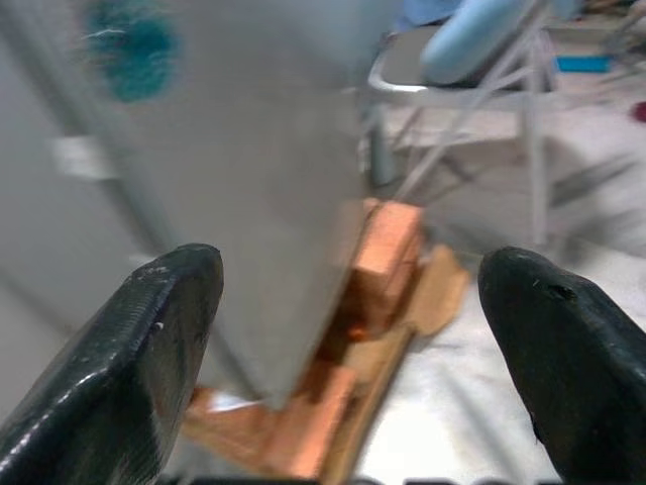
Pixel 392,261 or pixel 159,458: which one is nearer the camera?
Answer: Pixel 159,458.
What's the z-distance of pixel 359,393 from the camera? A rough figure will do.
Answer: 80 cm.
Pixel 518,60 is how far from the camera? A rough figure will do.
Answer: 74 cm.
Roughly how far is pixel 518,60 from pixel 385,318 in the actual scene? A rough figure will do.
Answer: 56 cm.
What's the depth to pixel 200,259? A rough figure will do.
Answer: 9 cm.
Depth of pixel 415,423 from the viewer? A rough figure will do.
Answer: 78 cm.
